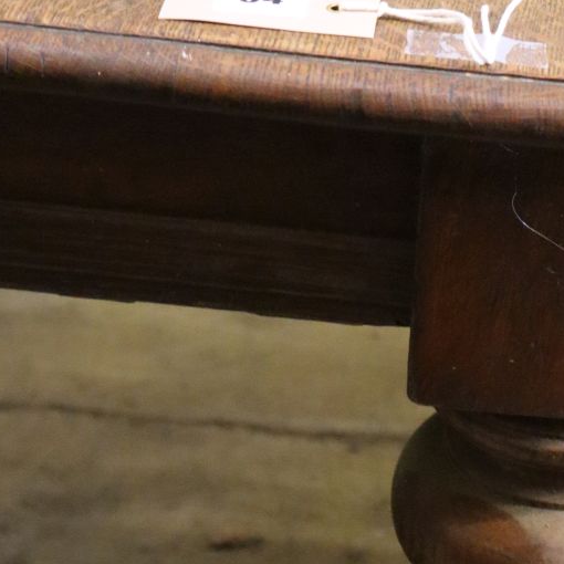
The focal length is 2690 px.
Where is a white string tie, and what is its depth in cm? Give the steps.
Position in the image: (455, 18)
Edge pixels: (332, 4), (505, 33)
Apparent size = √((505 − 332)² + (33 − 4)²) = 175 px
Real size ≈ 7.9 cm
Depth = focal length × real size ÷ apparent size = 2690 × 7.9 ÷ 175 = 121.4 cm
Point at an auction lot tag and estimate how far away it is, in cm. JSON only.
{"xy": [275, 4], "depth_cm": 121.8}
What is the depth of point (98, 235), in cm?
132.6
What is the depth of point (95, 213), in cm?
131.7
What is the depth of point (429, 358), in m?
1.293
